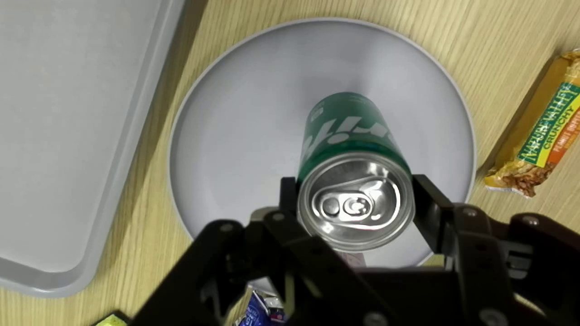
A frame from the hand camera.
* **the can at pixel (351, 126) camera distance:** 17 cm
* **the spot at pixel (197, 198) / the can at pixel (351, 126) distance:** 19 cm
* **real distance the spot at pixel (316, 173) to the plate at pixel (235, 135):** 15 cm
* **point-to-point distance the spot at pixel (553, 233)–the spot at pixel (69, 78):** 32 cm
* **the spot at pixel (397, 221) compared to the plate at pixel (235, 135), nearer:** The spot at pixel (397, 221)
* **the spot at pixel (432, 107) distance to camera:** 27 cm
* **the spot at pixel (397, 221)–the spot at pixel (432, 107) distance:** 16 cm
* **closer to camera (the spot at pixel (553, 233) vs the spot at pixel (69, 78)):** The spot at pixel (553, 233)
